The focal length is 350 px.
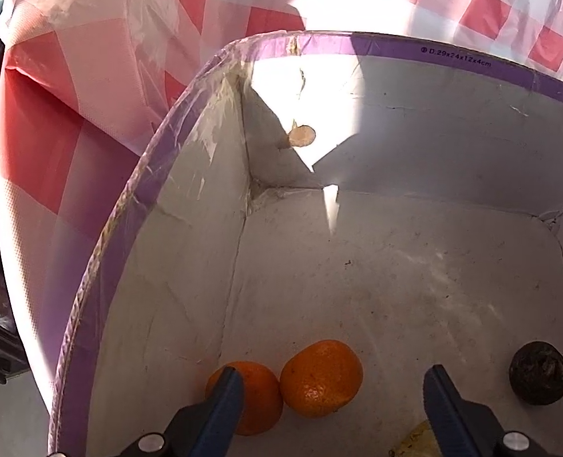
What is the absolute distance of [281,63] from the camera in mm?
175

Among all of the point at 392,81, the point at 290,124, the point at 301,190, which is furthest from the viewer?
the point at 301,190

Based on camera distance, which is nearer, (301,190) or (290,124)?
(290,124)

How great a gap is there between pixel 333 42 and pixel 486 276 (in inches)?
6.84

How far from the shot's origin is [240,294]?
8.42 inches

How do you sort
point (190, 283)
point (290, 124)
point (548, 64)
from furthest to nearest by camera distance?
point (548, 64), point (290, 124), point (190, 283)

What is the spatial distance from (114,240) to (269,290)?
4.84 inches

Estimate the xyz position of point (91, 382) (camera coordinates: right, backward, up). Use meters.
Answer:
(-0.060, -0.089, -0.043)

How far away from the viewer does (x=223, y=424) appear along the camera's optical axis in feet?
0.296

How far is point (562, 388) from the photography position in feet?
0.452

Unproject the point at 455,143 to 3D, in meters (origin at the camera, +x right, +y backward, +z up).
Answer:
(0.108, -0.202, 0.058)

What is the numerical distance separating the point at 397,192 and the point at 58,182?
0.212 metres

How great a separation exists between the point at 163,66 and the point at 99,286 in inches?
6.12

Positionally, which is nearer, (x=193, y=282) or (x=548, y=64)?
(x=193, y=282)

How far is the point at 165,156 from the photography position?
0.420 ft

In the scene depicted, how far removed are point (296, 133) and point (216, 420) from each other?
0.175 metres

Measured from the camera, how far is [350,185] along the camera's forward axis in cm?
24.7

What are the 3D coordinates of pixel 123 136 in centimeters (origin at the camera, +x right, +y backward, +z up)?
(-6.8, -13.8, 4.1)

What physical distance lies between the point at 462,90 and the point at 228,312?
19.1cm

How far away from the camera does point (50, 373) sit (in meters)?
0.093

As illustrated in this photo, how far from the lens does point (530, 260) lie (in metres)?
0.208

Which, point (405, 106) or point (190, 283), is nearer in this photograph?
point (190, 283)

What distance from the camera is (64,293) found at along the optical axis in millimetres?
107
